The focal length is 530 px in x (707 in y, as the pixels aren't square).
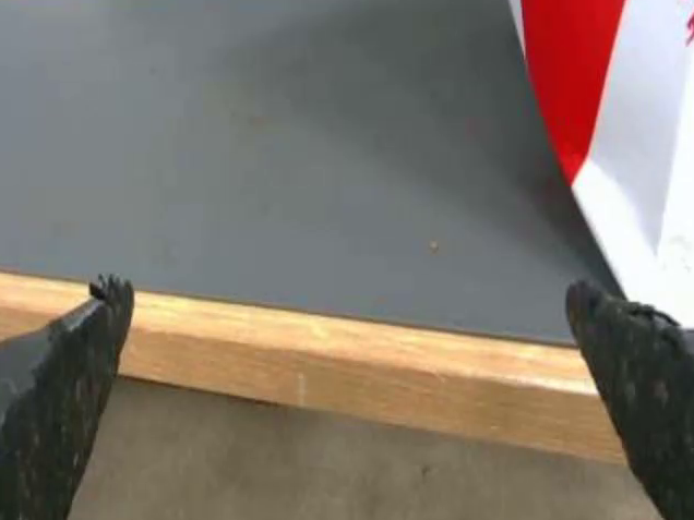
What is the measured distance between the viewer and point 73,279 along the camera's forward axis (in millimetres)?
229

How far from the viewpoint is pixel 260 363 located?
197 mm

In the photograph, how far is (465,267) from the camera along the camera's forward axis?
214 millimetres

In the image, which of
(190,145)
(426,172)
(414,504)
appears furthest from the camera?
(414,504)

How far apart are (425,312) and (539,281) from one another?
4.5cm

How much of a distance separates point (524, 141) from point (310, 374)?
15.1 centimetres

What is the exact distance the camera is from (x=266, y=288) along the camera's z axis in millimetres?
214

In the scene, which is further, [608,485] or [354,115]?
[608,485]

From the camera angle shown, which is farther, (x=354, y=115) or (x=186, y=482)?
(x=186, y=482)

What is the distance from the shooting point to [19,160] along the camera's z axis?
1.023 feet

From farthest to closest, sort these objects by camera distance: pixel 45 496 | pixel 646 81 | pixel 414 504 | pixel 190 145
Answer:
1. pixel 414 504
2. pixel 190 145
3. pixel 646 81
4. pixel 45 496

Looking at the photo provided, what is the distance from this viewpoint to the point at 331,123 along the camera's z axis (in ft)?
1.015

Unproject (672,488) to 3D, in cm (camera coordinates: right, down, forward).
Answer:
(5.8, 3.1, 9.6)

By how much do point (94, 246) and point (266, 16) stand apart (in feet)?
0.873

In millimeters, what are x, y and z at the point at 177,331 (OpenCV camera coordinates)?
(-67, 21, 203)

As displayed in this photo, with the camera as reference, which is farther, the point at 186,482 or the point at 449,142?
the point at 186,482

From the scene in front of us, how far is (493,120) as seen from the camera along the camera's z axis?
0.963 ft

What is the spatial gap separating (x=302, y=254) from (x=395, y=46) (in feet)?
0.654

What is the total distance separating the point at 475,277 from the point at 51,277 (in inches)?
7.29

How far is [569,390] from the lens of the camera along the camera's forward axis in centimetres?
17.4

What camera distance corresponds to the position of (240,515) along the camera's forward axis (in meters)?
1.049

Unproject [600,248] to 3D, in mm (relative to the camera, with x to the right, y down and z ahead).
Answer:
(92, -3, 200)

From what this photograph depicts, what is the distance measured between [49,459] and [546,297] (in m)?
0.169
